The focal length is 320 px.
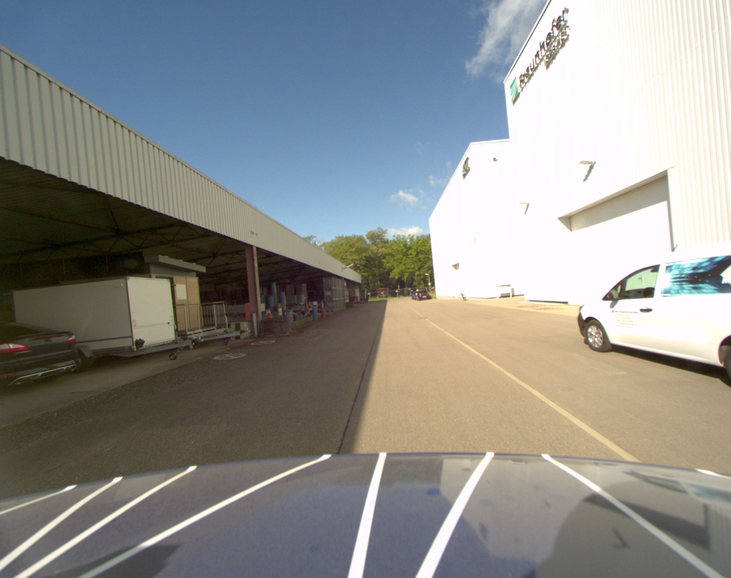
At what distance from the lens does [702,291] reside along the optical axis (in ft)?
12.4

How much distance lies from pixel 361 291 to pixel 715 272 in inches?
2476

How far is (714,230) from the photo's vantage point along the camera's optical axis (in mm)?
7888

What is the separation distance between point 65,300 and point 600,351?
41.2 ft

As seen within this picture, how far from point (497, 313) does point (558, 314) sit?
387 centimetres

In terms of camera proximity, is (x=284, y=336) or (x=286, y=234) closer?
(x=284, y=336)

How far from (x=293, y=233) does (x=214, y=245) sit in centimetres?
459

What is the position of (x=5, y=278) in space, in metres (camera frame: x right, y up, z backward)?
(-11.53, 0.34, -10.93)

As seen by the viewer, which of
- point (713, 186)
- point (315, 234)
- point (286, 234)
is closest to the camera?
point (713, 186)

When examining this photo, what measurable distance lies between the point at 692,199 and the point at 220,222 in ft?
47.1

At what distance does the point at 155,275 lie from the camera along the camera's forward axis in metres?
10.9

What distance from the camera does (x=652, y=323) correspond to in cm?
448

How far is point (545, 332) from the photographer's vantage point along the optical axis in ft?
30.6

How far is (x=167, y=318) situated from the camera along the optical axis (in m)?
9.83

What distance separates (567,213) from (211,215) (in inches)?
594

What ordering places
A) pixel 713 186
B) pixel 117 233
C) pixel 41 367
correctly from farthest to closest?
pixel 117 233, pixel 713 186, pixel 41 367

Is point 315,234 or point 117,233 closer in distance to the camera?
point 117,233

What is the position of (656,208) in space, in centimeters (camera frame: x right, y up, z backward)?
(999, 273, -1030)

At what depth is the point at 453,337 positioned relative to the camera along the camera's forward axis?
10552 mm

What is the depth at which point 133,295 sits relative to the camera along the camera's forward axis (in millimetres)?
8738

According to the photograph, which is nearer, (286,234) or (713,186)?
(713,186)

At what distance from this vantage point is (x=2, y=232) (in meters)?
12.1

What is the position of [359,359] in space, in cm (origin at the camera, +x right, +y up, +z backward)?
(-14, -181, -814)
